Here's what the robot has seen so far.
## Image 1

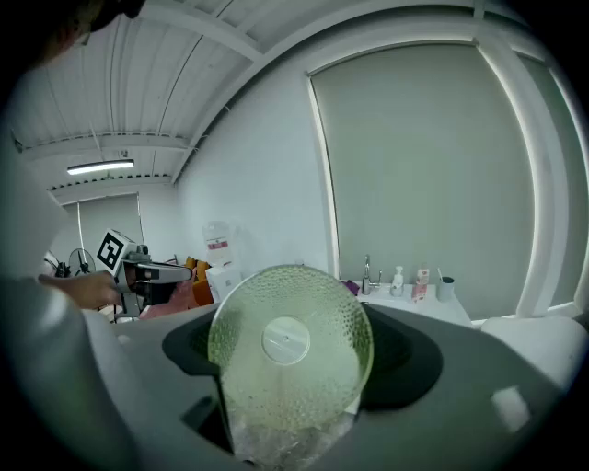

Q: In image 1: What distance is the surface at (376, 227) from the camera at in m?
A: 0.84
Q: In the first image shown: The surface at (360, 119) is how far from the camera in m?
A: 0.74
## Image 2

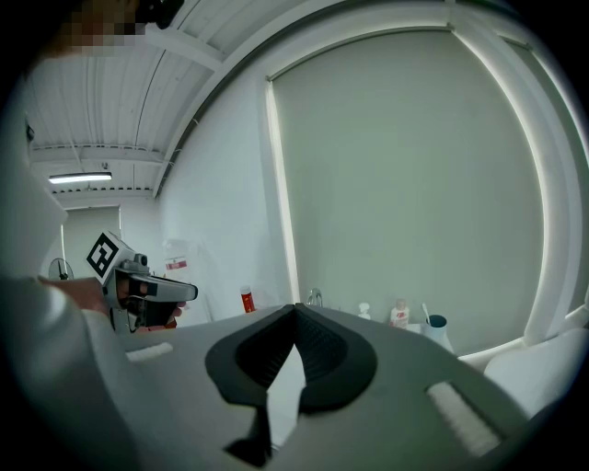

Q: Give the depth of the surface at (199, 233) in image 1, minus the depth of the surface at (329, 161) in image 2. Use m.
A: 1.55
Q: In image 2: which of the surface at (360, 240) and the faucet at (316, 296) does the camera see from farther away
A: surface at (360, 240)
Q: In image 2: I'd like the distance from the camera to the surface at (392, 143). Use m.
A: 0.50
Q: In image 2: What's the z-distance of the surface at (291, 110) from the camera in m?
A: 0.76
